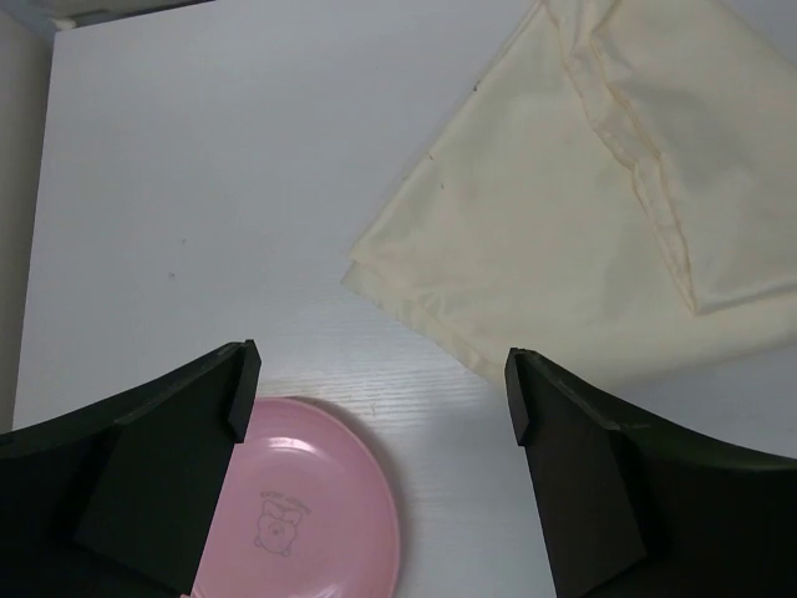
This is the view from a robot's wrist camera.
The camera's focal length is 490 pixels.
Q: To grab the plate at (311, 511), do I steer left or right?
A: left
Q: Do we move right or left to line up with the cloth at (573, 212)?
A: right
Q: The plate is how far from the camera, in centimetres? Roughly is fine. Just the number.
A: 37
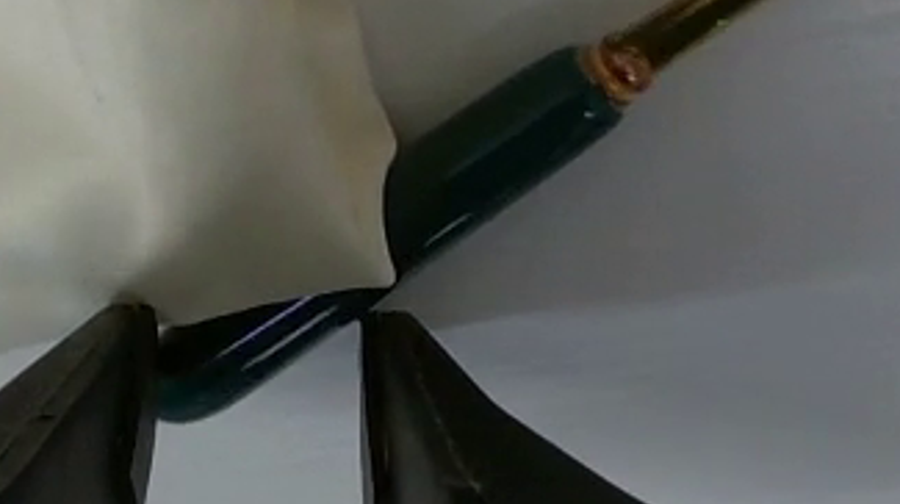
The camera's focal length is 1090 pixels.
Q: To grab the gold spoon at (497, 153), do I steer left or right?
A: right
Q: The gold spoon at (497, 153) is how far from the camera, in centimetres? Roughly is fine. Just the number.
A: 12
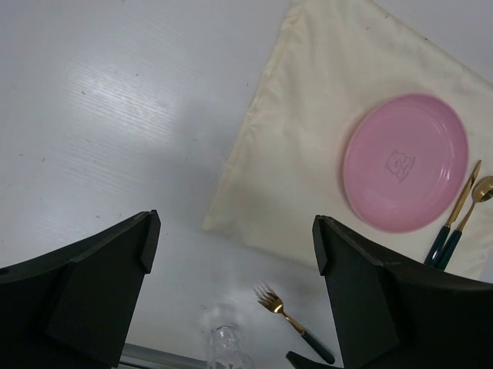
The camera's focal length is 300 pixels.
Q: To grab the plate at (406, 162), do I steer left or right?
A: right
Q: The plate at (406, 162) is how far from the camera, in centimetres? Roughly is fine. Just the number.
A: 44
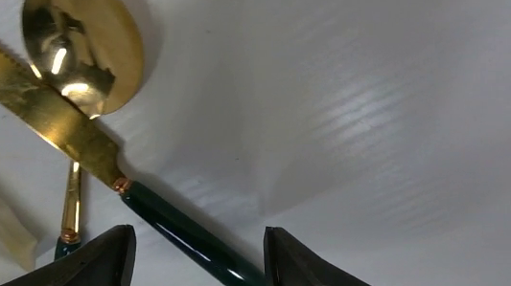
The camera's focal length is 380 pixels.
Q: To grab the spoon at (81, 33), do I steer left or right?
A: left
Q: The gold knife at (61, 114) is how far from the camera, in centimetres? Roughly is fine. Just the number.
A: 14
